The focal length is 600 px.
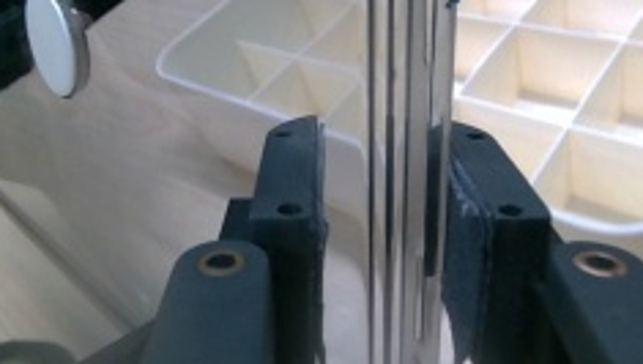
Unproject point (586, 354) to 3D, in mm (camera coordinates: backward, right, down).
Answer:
(-62, 27, 17)

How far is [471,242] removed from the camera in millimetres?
81

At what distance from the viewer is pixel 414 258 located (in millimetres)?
89

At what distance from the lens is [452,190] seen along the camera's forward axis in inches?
3.47

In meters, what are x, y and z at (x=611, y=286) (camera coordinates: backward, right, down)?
(-0.068, 0.033, 0.012)

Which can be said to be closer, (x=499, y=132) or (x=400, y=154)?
(x=400, y=154)

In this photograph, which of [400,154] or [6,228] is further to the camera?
[6,228]

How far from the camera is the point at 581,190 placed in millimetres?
280

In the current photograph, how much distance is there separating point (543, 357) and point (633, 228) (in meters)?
0.128

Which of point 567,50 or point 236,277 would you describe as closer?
point 236,277

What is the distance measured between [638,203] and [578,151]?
0.036m

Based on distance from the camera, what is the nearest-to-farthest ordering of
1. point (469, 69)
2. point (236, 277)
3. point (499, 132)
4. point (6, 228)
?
point (236, 277) < point (499, 132) < point (469, 69) < point (6, 228)

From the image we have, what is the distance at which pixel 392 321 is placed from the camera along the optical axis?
0.305 feet

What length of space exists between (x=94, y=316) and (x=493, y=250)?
0.309 metres

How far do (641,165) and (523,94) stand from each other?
10.5cm

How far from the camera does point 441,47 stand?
77mm

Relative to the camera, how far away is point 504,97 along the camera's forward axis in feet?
1.081

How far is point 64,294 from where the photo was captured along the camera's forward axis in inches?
14.16

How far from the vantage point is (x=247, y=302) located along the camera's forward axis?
0.213 ft

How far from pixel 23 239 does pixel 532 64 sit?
13.66 inches

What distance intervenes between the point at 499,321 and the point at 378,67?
1.45 inches

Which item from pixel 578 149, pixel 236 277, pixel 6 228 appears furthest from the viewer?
pixel 6 228

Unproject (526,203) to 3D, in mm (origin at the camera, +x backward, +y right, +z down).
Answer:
(-78, 27, 3)
